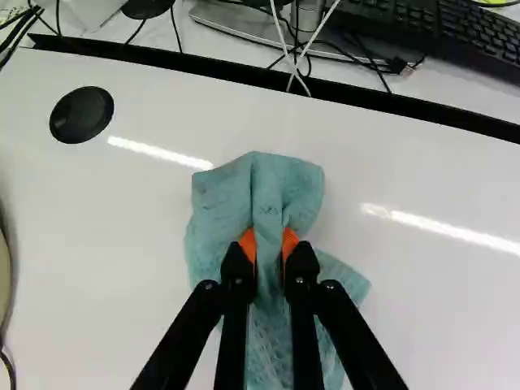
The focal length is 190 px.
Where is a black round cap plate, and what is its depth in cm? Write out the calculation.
Position in the image: (80, 114)
Edges: (56, 139), (106, 90)
Size in the image = sqrt((106 - 56)^2 + (139 - 90)^2) = 70 px
Real size ≈ 9.1 cm
Depth = focal length * real size / size in the image = 190 * 9.1 / 70 = 24.7 cm
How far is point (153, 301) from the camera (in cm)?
19.8
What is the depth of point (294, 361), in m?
0.084
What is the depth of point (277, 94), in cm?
26.0
